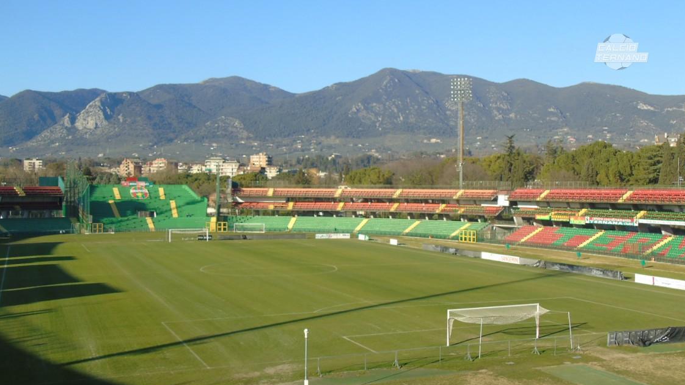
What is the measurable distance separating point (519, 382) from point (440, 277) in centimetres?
2751

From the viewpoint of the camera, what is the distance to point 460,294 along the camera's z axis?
144ft

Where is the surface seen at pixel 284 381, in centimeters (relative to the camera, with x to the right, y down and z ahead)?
(-206, 669, 2395)

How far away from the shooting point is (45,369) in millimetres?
25210

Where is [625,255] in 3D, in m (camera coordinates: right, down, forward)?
(27.11, 6.01, 64.57)

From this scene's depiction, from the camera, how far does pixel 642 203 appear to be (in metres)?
71.5

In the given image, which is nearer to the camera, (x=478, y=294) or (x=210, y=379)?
(x=210, y=379)

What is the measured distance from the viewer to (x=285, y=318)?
116 ft

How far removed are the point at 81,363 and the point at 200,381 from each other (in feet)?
18.3

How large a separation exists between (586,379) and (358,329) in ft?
37.8

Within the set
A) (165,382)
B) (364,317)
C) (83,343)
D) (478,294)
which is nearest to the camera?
(165,382)

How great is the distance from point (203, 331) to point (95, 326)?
5391 millimetres

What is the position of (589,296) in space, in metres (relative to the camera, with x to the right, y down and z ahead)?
(15.96, 6.70, 43.57)

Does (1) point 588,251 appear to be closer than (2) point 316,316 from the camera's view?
No

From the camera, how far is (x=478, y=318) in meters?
29.2

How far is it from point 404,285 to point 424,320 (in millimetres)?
12689

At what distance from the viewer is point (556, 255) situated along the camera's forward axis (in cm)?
6835

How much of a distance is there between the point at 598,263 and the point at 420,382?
141ft

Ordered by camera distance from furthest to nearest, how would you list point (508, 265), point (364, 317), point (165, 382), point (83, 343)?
point (508, 265) > point (364, 317) > point (83, 343) > point (165, 382)

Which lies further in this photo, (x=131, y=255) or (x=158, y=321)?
(x=131, y=255)

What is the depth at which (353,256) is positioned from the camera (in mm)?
65969

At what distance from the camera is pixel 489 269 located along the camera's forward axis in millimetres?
57120

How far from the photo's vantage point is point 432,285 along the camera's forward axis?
1872 inches
